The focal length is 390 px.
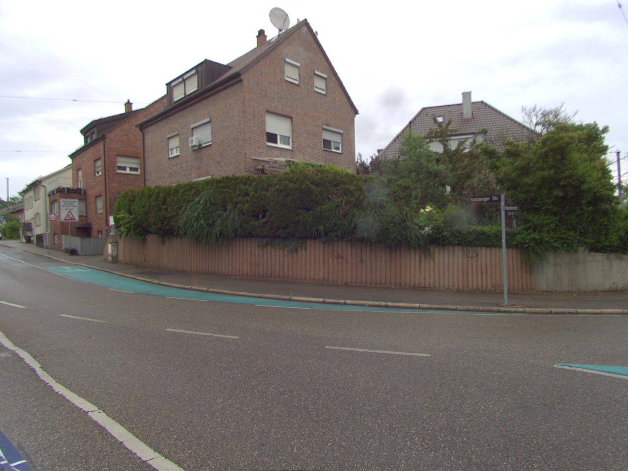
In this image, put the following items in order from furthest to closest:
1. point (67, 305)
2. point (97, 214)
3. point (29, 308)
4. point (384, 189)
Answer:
point (97, 214), point (384, 189), point (67, 305), point (29, 308)

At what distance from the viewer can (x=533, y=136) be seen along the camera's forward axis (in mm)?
14759

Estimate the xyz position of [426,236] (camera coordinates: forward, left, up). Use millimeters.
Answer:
(14260, -4025, -50)

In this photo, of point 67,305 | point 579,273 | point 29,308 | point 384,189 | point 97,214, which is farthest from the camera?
point 97,214

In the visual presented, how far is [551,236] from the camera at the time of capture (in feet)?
47.2

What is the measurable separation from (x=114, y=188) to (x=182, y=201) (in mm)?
16004

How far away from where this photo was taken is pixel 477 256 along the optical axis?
1458cm

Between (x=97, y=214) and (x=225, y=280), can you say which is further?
(x=97, y=214)

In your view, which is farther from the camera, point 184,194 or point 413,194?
point 184,194

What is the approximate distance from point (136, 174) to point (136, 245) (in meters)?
12.5

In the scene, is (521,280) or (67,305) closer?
(67,305)

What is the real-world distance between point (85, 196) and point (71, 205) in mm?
4866

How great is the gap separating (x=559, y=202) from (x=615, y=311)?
519 cm

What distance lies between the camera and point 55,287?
13.0 m

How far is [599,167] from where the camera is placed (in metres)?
14.1

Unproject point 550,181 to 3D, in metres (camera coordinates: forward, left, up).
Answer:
(14.13, -8.29, 1.83)

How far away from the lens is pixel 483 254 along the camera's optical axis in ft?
47.6

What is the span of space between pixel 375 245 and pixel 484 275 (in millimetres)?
4087

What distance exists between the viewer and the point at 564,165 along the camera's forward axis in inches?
534

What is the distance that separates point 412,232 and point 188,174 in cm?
1299

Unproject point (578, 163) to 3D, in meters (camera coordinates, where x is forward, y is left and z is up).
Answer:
(13.23, -8.65, 2.31)

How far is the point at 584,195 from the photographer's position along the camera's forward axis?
1390 centimetres

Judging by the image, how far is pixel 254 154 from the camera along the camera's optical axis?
60.0 ft
